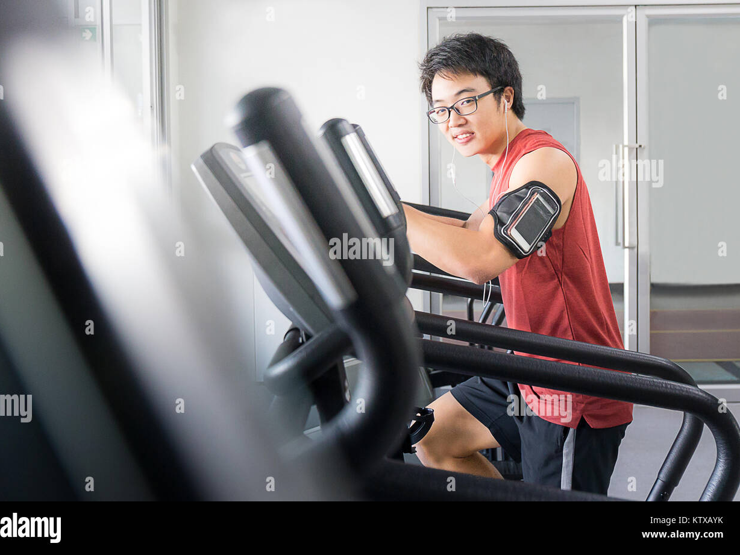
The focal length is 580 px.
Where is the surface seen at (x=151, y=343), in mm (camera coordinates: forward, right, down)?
(459, -175, 53)

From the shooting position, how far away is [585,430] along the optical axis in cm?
110

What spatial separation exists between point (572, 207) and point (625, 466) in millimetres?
1533

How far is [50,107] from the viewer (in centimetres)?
43

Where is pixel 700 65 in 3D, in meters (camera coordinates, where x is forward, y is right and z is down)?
(3.37, 1.91, -1.23)

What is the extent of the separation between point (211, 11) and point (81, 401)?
3.11m

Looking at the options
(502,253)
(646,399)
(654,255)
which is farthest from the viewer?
(654,255)

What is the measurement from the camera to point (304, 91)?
10.3 ft

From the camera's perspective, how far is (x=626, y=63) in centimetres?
311

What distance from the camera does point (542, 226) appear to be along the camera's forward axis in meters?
1.05

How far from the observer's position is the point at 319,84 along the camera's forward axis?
10.3ft

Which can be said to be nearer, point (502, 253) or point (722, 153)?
point (502, 253)

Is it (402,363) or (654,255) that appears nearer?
(402,363)

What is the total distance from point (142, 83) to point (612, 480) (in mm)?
2719

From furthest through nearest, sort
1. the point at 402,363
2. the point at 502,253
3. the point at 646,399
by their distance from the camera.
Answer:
the point at 502,253, the point at 646,399, the point at 402,363

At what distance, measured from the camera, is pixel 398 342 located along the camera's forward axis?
410 mm

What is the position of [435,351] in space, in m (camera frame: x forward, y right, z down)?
(0.67, 0.08, 0.09)

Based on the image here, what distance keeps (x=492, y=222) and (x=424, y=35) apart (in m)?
2.38

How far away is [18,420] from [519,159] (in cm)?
96

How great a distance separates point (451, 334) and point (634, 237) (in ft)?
8.72

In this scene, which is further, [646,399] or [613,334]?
[613,334]

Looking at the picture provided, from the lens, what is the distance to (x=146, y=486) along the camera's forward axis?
1.56ft

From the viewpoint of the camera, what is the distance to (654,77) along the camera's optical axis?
3.38 metres
